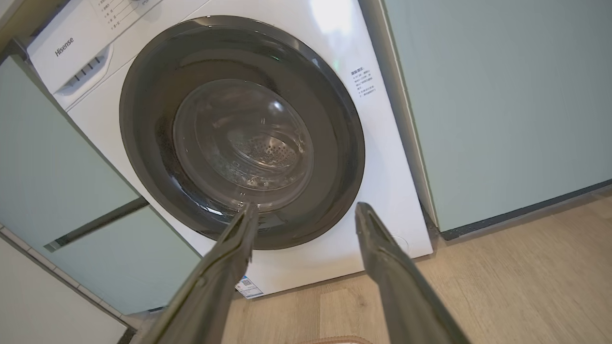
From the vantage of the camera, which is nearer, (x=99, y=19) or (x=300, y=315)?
(x=99, y=19)

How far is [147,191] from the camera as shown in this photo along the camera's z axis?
1.750ft

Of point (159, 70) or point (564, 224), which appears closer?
point (159, 70)

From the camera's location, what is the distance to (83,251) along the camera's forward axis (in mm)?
717

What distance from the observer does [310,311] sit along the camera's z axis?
0.680 m

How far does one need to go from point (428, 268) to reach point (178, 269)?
0.740 metres

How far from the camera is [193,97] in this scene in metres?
0.448

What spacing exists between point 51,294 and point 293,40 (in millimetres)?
1170

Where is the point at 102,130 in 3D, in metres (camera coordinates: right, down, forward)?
(-0.431, -0.088, 0.483)

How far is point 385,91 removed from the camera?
43.3cm

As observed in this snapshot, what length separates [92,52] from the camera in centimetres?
41.3

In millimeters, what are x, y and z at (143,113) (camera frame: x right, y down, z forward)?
(-313, -112, 443)

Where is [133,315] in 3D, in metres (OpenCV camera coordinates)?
(-0.716, 0.597, 0.946)

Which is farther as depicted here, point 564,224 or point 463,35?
point 564,224

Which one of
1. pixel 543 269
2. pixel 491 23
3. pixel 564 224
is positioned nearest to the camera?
pixel 491 23

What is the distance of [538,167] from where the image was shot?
0.515 m

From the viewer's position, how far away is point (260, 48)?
38.3cm

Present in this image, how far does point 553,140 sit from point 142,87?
2.711 feet

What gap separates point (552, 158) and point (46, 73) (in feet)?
3.525

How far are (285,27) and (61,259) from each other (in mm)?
1019

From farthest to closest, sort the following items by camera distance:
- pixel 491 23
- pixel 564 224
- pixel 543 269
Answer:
pixel 564 224, pixel 543 269, pixel 491 23

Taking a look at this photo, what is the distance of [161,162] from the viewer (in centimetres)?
50.5

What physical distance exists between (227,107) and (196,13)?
0.163 meters
